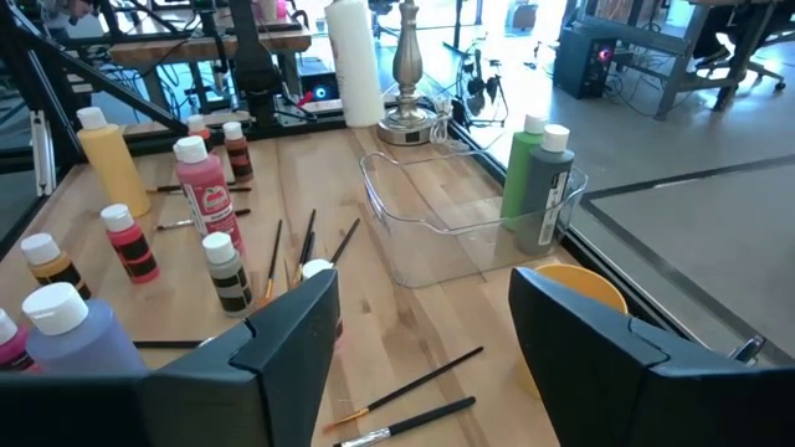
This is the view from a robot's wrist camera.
Measuring each object's horizontal distance from the right edge of the image, which is closer, the grey bottle @ <550, 162> or the white cap @ <54, 306>? The grey bottle.
To separate the grey bottle @ <550, 162> from the white cap @ <54, 306> by inserting the gripper between them, on which side of the white cap @ <54, 306> does it enter in the image, left or right? Right.
Suppose a robot must pull the green paint bottle @ <528, 138>, not push it, so it ends up further off-centre in the image. Which side of the green paint bottle @ <528, 138> should the gripper hold, right or left? Right.
In a camera frame with z pointing forward, is the z-offset from the white cap @ <54, 306> to the grey bottle @ <550, 162> negative or positive? Positive.
In a depth image where larger numbers mean farther from the camera, which would have the smaller value, the white cap @ <54, 306> or the grey bottle @ <550, 162>? The white cap.
